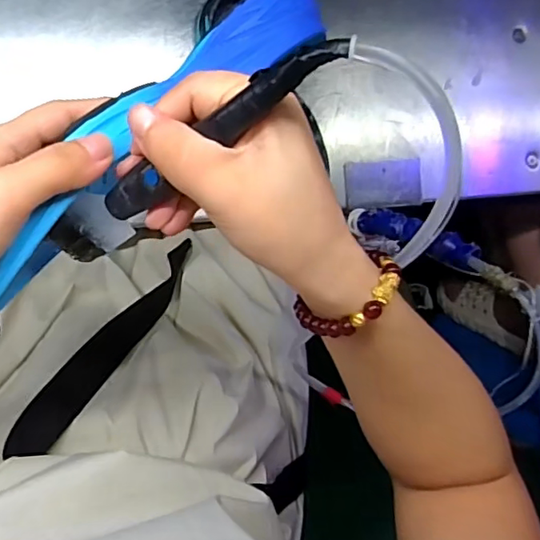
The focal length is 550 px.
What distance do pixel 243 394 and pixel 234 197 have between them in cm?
24.2

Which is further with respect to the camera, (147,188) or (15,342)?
(15,342)

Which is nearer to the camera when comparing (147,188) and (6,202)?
(6,202)

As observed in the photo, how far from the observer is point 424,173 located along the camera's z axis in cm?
60.6

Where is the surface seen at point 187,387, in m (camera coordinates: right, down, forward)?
(-0.064, 0.087, 0.418)

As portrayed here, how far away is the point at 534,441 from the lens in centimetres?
99.7

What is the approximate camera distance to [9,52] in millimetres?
470

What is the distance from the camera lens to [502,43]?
24.74 inches

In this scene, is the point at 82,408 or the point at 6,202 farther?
the point at 82,408

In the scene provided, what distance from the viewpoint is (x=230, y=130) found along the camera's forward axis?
214mm

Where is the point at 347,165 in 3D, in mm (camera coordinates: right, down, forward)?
(77, -109, 569)

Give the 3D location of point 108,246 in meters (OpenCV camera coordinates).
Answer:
(-0.080, -0.012, 0.265)

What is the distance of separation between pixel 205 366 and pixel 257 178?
0.246 metres

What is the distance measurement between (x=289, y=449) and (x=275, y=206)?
1.045 ft

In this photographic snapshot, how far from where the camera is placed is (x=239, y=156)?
21.8 cm

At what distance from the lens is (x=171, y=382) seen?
421 mm

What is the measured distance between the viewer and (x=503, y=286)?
1.425 ft

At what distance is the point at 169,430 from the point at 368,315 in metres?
0.215

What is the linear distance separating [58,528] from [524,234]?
79.0 cm

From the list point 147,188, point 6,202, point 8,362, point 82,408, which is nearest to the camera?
point 6,202

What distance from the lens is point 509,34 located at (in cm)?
63.2

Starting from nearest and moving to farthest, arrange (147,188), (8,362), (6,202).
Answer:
(6,202) → (147,188) → (8,362)

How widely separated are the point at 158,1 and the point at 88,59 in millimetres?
87
